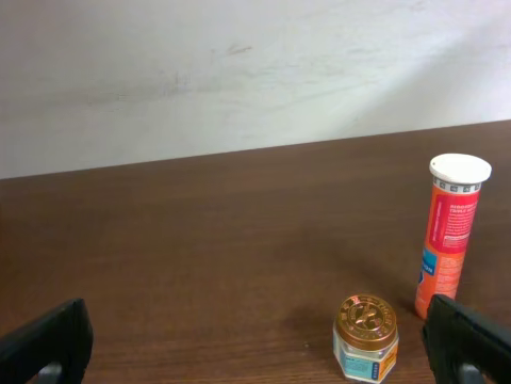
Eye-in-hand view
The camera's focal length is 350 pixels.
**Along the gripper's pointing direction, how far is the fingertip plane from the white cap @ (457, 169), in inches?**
5.3

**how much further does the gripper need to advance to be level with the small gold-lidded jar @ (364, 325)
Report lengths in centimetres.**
9.1

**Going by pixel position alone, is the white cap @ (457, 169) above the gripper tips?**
yes

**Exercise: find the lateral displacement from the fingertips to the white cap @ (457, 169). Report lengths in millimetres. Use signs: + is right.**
+125

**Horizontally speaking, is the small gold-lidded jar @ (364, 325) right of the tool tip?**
yes

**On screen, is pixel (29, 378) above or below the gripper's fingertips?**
below

